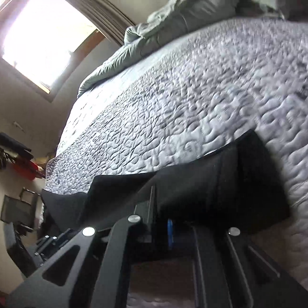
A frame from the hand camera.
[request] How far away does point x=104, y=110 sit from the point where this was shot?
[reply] Approximately 24.0 inches.
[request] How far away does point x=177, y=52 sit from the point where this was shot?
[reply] Approximately 16.2 inches.
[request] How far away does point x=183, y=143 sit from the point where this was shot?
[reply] Approximately 8.0 inches.
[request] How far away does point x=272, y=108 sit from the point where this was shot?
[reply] Approximately 5.0 inches.
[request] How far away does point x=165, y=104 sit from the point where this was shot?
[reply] Approximately 11.1 inches.
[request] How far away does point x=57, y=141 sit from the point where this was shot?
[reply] Approximately 89.7 inches.
